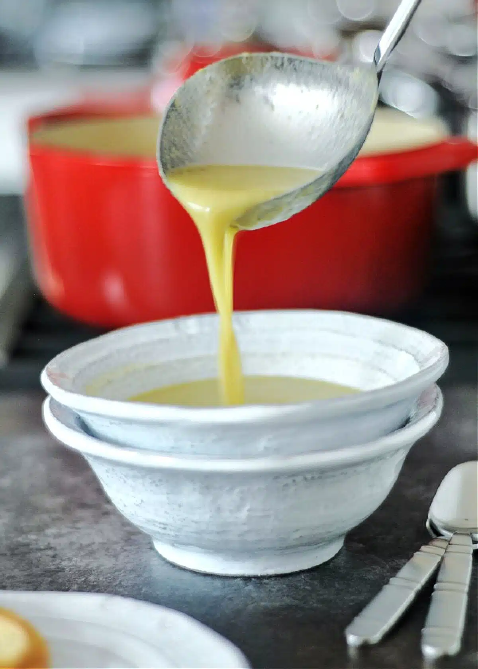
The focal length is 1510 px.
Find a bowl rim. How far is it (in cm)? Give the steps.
Location: (241, 413)
Opposite edges: (47, 389), (442, 372)
Span in pixels = sqrt((442 - 47)**2 + (389 - 372)**2) = 395 px
Real span ~ 14.2 cm
Distance from the camera = focal length * real span / span in pixels = 1510 * 14.2 / 395 = 54.3 cm
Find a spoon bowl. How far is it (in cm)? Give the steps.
Location: (456, 503)
Opposite edges: (447, 538), (467, 462)
Span in pixels = sqrt((467 - 447)**2 + (538 - 462)**2) = 79 px
Real span ~ 3.2 cm
Distance from the camera = focal length * real span / span in pixels = 1510 * 3.2 / 79 = 61.2 cm
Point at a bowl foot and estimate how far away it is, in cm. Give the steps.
Location: (249, 559)
Opposite edges: (159, 554), (340, 548)
Span in pixels = sqrt((340 - 159)**2 + (554 - 548)**2) = 181 px
Real span ~ 7.0 cm
Distance from the camera = focal length * real span / span in pixels = 1510 * 7.0 / 181 = 58.4 cm
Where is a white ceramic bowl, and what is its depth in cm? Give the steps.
Location: (262, 354)
Opposite edges: (48, 390), (443, 370)
Span in pixels = sqrt((443 - 48)**2 + (390 - 370)**2) = 396 px
Real span ~ 16.2 cm
Distance from the camera = focal length * real span / span in pixels = 1510 * 16.2 / 396 = 61.8 cm
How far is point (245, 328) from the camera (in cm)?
66.5
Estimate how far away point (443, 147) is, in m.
0.793
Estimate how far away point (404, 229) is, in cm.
79.9
